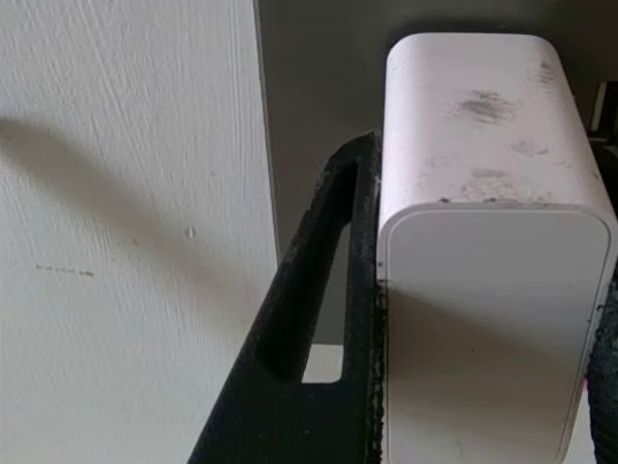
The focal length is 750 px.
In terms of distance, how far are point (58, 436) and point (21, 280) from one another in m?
0.059

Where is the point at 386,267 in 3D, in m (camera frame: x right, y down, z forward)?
(0.010, 0.005, 0.096)

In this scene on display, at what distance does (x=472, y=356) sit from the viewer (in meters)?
0.103

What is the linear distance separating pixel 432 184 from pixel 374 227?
0.050 feet

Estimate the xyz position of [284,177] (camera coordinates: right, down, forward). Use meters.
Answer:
(-0.004, -0.010, 0.145)

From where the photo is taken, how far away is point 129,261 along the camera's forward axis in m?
0.177

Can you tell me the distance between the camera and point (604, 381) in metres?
0.093

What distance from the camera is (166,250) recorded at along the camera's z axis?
6.82 inches

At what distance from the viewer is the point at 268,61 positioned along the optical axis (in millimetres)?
130

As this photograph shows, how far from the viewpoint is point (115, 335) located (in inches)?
7.61

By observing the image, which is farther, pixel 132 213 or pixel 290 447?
pixel 132 213

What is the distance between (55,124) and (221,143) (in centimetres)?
3.4

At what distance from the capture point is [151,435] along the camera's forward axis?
0.217 meters

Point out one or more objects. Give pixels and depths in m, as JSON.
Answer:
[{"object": "adapter", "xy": [494, 228], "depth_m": 0.090}]

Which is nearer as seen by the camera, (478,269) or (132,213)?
(478,269)

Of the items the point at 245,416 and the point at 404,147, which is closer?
the point at 245,416

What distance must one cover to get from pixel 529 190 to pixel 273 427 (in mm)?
42

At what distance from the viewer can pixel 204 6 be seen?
13.4 cm
